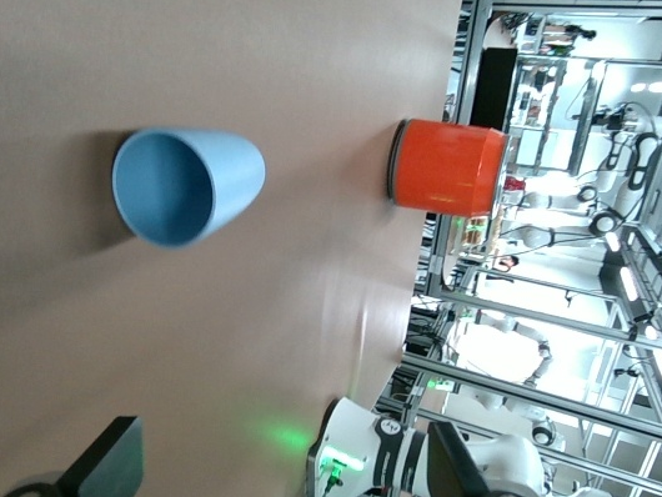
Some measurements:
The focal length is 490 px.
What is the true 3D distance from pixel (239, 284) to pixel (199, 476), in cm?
I get 21.2 cm.
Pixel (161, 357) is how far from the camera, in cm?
It's 40.6 cm away.
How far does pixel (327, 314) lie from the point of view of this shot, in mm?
Around 798 mm.
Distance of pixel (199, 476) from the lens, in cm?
50.5 cm from the camera.
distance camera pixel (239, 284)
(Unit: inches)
20.0 in, roughly.
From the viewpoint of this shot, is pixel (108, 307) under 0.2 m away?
no
